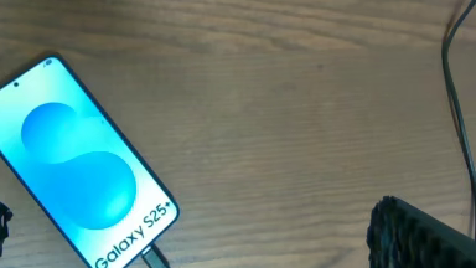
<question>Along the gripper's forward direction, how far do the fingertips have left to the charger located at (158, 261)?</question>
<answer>~134 millimeters</answer>
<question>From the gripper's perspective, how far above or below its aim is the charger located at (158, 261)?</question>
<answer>178 millimeters down</answer>
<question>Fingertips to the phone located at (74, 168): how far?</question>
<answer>~212 millimeters</answer>
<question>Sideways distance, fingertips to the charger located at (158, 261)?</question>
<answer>21 millimeters left</answer>
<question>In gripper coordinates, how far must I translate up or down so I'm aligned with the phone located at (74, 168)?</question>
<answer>114 millimeters down</answer>
